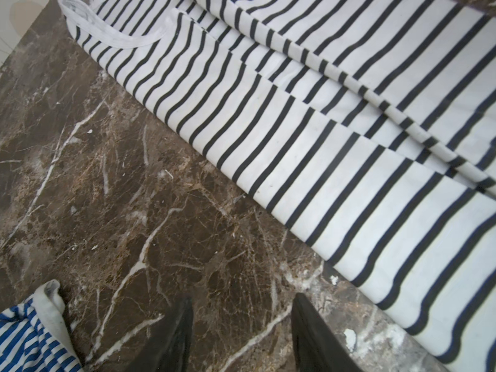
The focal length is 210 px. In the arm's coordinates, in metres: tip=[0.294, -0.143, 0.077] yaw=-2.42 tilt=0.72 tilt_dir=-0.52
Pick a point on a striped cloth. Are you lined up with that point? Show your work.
Striped cloth: pixel (363, 110)
Going straight down, the gripper lands at: (266, 274)
Error right in the image ≈ 0.078 m
Error up in the image ≈ 0.116 m
Image right, in the arm's axes = (cos(yaw), sin(yaw)) = (cos(-2.42), sin(-2.42)) = (-0.751, -0.661)
Image up, in the arm's axes = (-sin(yaw), cos(yaw)) = (0.661, -0.751)
Move = error right * image right + error up * image up = 0.078 * (-0.751, -0.661) + 0.116 * (0.661, -0.751) = (0.018, -0.139) m
Goal = tip + move = (0.294, -0.143) + (0.018, -0.139) = (0.312, -0.282) m
Distance to move = sqrt(0.018^2 + (-0.139)^2) = 0.140 m
Lined up (within 0.02 m)? 0.140 >= 0.02, so no
